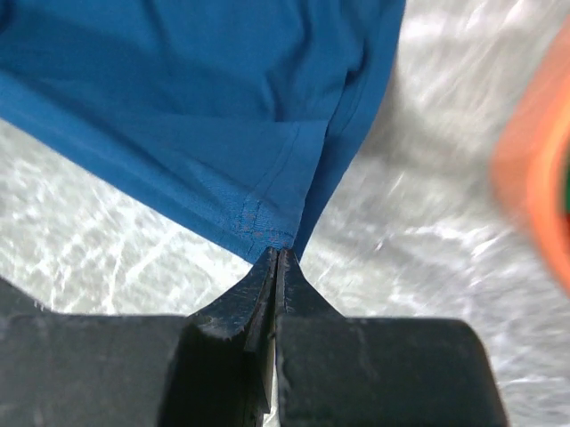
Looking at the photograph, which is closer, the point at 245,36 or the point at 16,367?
the point at 16,367

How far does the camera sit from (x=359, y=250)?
34.4 cm

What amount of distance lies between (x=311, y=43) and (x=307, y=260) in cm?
20.9

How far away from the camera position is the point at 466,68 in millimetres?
299

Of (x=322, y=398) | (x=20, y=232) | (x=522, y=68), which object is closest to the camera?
(x=322, y=398)

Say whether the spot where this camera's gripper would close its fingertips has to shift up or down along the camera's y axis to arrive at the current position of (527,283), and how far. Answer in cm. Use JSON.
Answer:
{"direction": "down", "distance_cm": 4.6}

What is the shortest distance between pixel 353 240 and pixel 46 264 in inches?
15.57

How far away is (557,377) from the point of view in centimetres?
31.3

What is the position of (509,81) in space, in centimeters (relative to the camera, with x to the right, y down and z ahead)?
(18.4, -11.0, 29.2)

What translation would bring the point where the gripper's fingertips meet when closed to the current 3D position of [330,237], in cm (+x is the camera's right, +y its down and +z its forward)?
(4.4, 0.7, 20.0)

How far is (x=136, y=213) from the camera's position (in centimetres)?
40.4

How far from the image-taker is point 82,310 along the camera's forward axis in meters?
0.444

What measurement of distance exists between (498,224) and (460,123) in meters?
0.096

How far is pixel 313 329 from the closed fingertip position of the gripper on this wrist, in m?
0.117

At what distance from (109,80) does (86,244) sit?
0.659 ft

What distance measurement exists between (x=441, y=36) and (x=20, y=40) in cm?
42.8

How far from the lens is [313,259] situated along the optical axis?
35.6 centimetres

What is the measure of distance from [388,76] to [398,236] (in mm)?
147

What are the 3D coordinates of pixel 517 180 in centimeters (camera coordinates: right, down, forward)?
(19.4, -2.7, 29.9)

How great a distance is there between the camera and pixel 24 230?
45.3 cm

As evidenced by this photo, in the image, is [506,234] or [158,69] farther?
[158,69]

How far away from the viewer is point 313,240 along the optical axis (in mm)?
353

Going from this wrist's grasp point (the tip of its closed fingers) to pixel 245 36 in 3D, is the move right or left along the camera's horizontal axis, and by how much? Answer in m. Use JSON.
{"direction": "left", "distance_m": 0.039}

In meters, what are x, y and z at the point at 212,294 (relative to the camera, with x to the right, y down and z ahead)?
(-0.089, 0.092, 0.392)

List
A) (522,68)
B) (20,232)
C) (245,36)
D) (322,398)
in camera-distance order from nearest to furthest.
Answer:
(322,398) < (522,68) < (245,36) < (20,232)

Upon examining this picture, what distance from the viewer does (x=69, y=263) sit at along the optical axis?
44.0 centimetres

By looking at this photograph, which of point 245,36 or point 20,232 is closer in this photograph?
point 245,36
